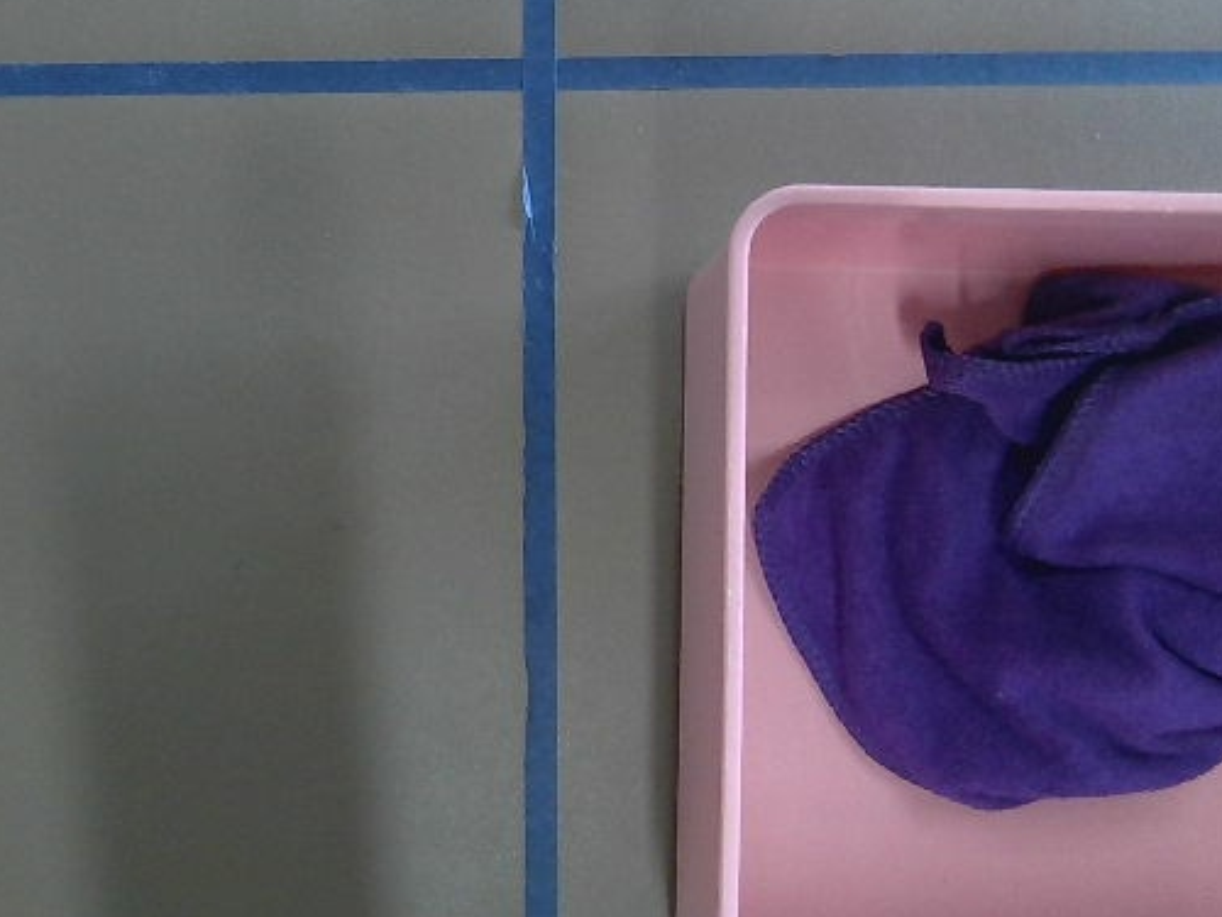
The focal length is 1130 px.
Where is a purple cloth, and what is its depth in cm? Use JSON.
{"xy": [1000, 553], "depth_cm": 32.8}
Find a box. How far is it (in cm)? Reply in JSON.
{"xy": [800, 830], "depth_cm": 34.4}
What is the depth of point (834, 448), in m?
0.337
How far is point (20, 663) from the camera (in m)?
0.352
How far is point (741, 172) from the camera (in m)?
0.347
